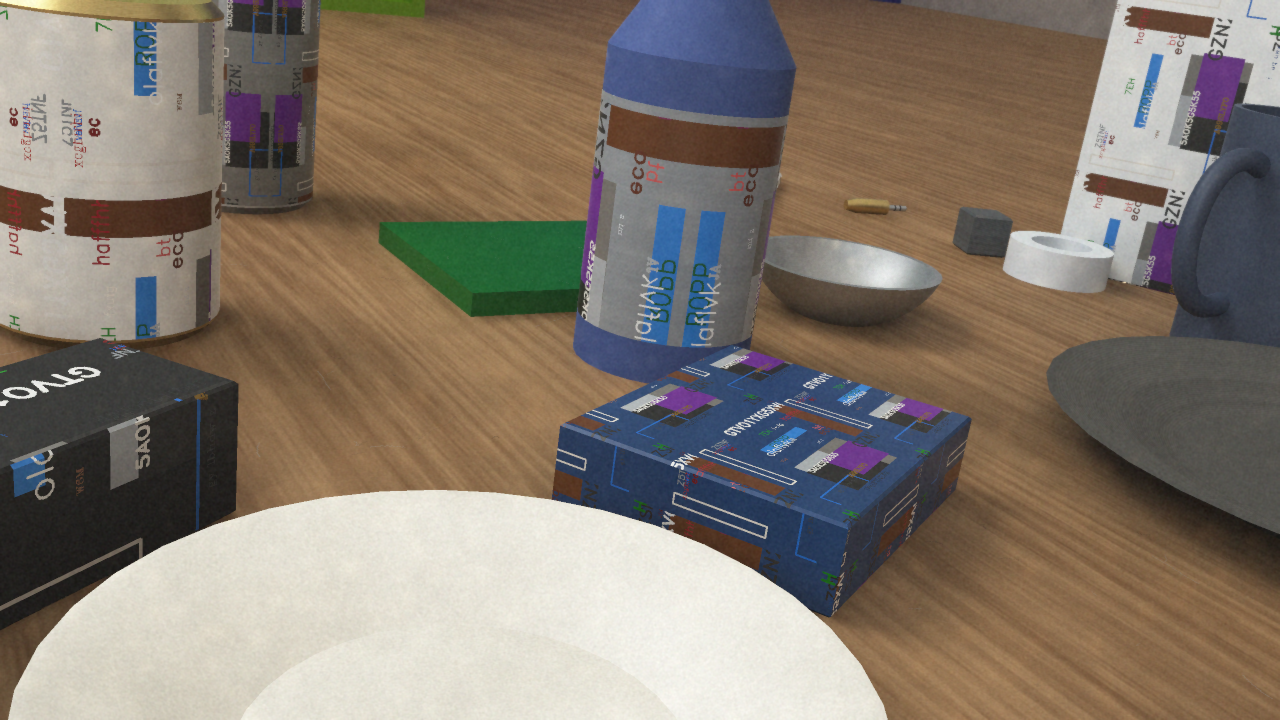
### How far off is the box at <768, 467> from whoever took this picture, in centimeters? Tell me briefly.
It's 31.7 cm away.

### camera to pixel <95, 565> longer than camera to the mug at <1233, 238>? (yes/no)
no

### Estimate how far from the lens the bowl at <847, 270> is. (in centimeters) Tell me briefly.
It's about 58.0 cm away.

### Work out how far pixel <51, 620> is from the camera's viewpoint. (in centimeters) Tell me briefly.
It's 25.7 cm away.

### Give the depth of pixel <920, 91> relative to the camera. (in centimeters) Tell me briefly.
157.6 cm, roughly.

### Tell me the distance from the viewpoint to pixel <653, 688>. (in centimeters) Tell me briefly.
It's 25.4 cm away.

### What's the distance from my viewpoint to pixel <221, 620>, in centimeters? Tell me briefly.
Roughly 24.5 cm.

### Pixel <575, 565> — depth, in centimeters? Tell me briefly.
I'd say 28.1 cm.

